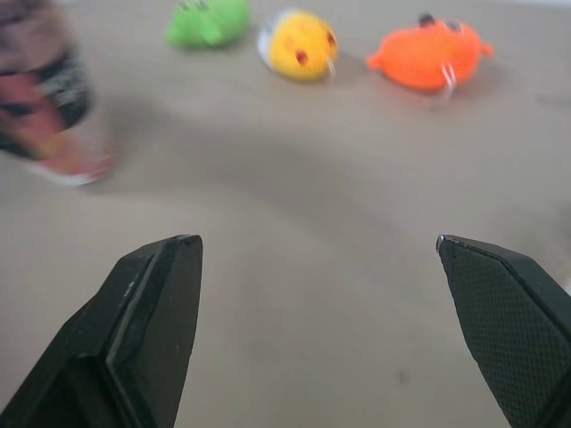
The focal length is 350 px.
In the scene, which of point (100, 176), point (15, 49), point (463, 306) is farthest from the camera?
point (100, 176)

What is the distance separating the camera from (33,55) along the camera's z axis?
7.06 inches

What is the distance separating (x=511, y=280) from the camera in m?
0.070

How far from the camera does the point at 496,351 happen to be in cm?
7.5

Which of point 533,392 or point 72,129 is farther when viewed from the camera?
point 72,129

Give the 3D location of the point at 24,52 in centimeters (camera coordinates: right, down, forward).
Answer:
(-13.2, -8.2, 17.6)

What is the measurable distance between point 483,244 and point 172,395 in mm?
79

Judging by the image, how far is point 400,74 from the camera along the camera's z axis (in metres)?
0.310

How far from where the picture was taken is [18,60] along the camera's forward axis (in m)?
0.176

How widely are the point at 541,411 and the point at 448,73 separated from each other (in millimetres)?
282

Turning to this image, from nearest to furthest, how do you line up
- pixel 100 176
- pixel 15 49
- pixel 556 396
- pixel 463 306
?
pixel 556 396, pixel 463 306, pixel 15 49, pixel 100 176

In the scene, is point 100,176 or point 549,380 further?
point 100,176

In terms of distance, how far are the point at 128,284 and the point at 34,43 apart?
179mm

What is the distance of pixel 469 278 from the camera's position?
86 mm

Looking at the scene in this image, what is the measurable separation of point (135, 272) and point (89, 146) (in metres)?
0.207

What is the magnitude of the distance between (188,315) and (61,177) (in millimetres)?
218

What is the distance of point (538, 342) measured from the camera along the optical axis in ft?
0.204

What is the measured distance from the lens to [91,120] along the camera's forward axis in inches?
9.03

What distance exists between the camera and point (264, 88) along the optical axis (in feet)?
1.125

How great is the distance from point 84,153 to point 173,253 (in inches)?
8.04

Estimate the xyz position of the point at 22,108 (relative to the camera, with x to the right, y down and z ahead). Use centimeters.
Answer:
(-14.7, -5.9, 19.5)

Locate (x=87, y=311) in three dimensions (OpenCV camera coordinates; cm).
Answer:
(-3.5, 1.7, 6.1)

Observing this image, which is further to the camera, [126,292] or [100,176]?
[100,176]
